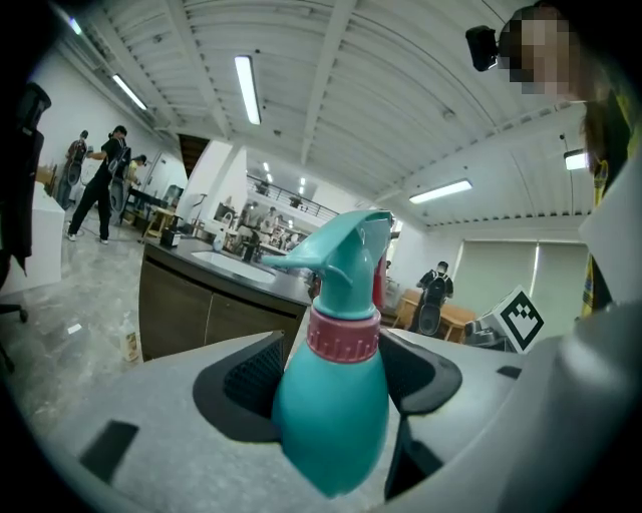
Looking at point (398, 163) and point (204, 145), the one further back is point (204, 145).
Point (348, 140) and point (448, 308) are 12.1 feet apart.
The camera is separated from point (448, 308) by 8.3 feet.
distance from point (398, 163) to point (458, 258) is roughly 8.6 feet
